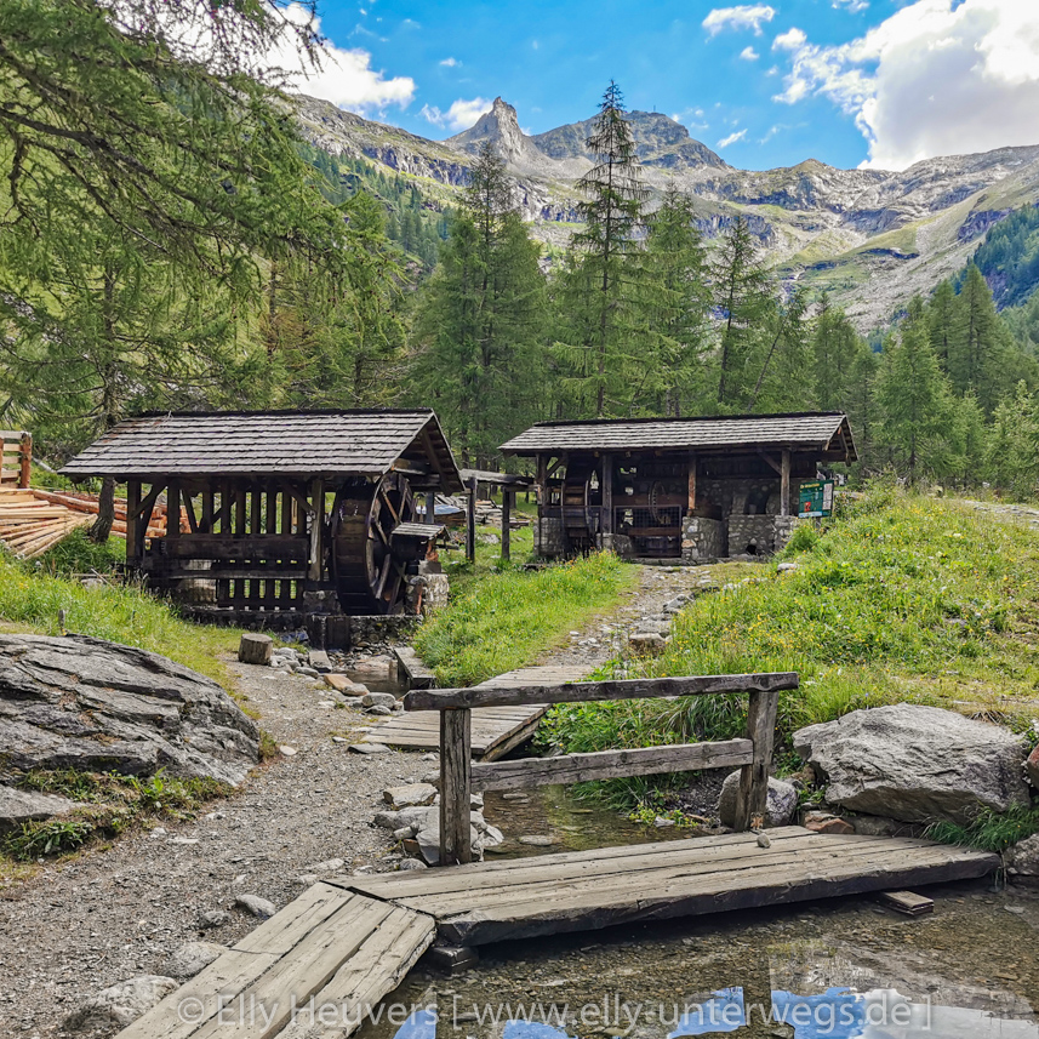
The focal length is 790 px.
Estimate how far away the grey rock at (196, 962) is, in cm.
410.2
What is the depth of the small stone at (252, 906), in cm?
487.5
